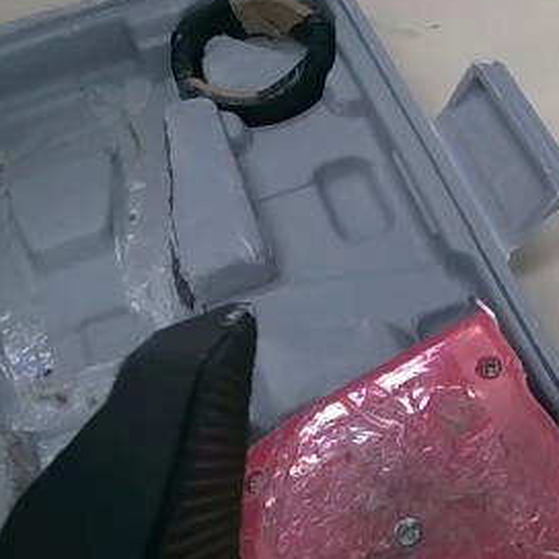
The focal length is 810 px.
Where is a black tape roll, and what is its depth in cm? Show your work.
Position in the image: (257, 13)
Opposite edges: (179, 22), (323, 83)
Span in pixels = √((323 - 179)² + (83 - 22)²) = 156 px
Actual span ≈ 4.5 cm
Distance from the camera = focal length × actual span / span in pixels = 810 × 4.5 / 156 = 23.4 cm
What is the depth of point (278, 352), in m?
0.179
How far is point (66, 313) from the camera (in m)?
0.194
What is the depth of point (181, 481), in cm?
6.6
